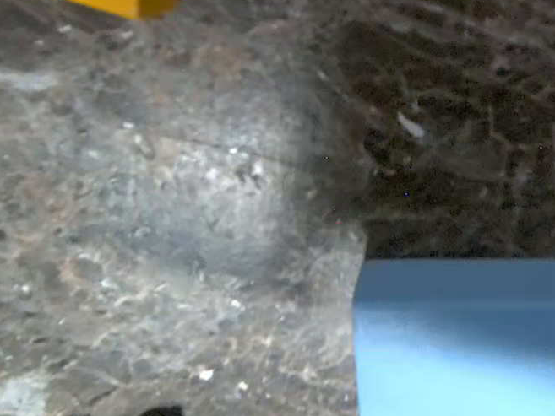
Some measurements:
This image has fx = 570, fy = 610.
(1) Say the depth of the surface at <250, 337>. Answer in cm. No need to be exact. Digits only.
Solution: 14
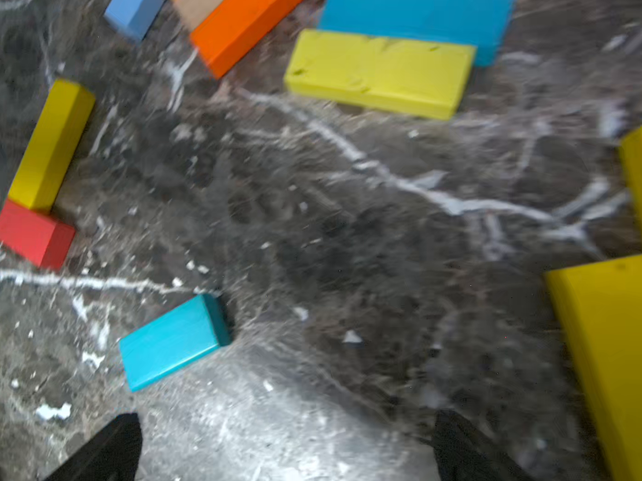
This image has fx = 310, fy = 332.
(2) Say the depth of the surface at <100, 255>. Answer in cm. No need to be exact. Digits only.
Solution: 19
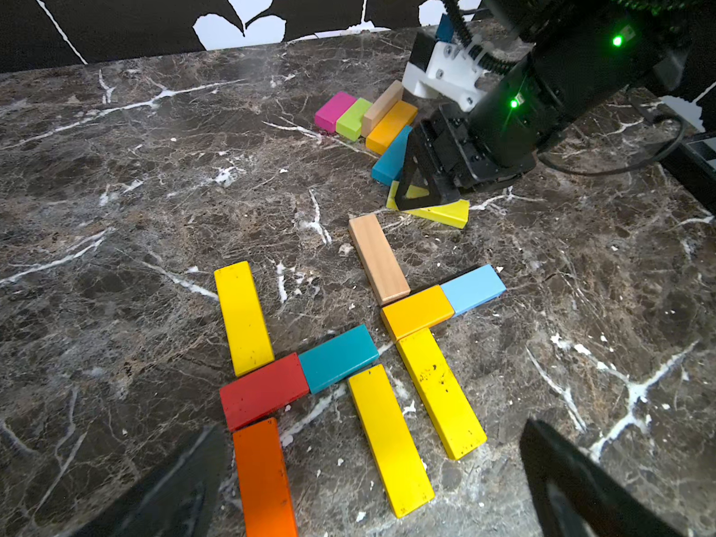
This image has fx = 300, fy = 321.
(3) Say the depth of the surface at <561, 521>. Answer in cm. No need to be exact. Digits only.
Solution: 8
